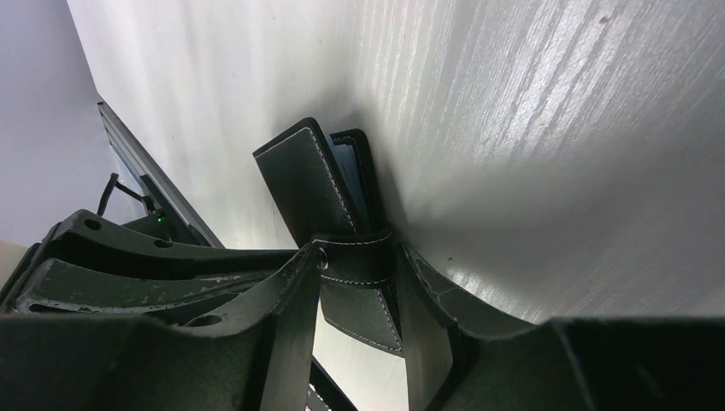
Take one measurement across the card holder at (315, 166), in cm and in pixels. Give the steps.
True size ≈ 10.9 cm
Edge pixels: (299, 122), (401, 354)
Size in pixels = √((401 - 299)² + (354 - 122)²) = 253 px
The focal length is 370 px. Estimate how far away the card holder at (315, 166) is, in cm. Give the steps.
Distance from the camera = focal length · true size / size in pixels = 370 · 10.9 / 253 = 15.9 cm
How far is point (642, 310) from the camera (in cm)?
9.4
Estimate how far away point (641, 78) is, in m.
0.078
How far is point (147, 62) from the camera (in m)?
0.333
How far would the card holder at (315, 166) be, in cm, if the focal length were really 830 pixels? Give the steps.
Distance from the camera = focal length · true size / size in pixels = 830 · 10.9 / 253 = 35.8 cm
